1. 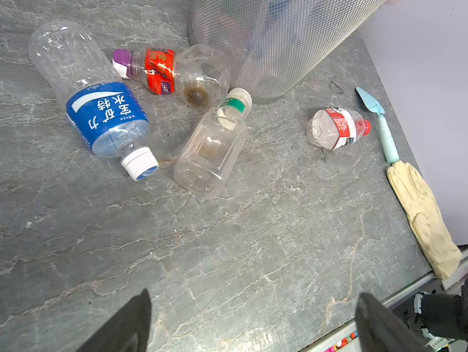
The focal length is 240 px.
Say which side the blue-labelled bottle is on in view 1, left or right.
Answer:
left
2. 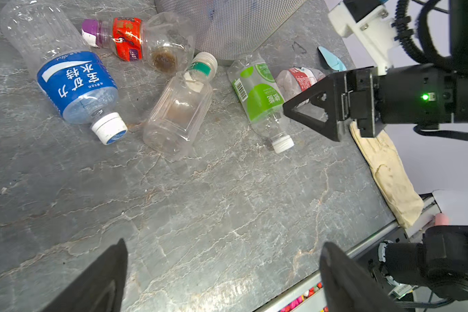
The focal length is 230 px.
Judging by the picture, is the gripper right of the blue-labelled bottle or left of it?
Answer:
right
